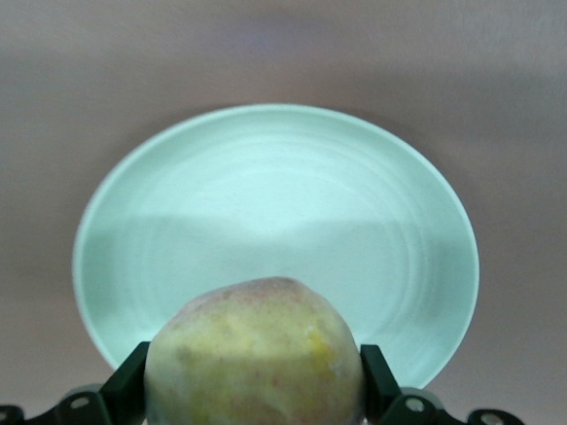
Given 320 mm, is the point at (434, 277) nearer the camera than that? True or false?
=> true
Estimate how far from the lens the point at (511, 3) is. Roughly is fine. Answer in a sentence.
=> The image puts the point at (511, 3) at a depth of 177 mm.
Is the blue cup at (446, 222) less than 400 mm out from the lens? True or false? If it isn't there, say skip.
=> skip
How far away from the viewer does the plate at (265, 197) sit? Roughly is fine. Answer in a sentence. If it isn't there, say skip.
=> The distance between the camera and the plate at (265, 197) comes out to 210 mm.
